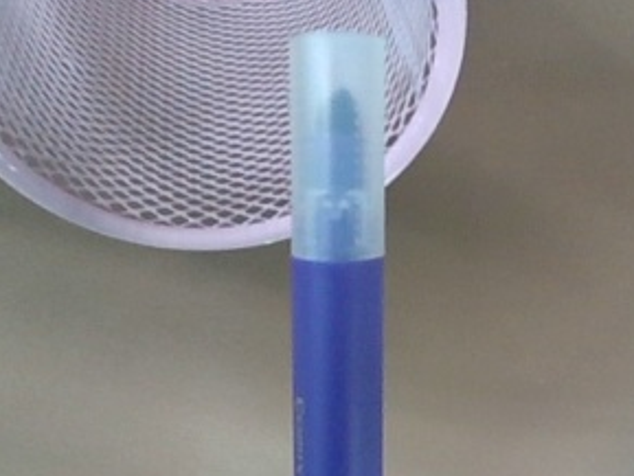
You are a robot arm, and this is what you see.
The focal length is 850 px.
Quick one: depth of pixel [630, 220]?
12.6 inches.

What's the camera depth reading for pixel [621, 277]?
13.5 inches.

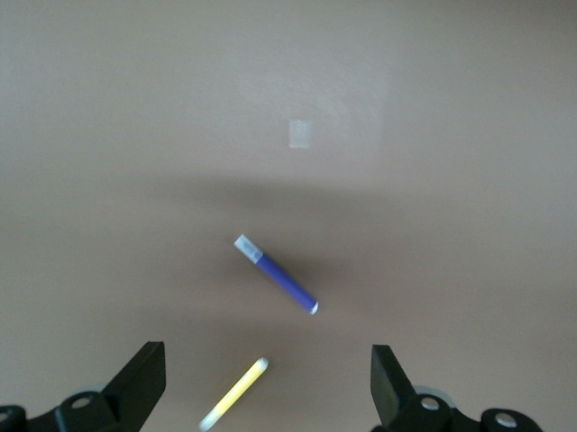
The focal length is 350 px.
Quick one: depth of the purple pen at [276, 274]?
16.9 inches.

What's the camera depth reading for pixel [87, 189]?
16.3 inches.

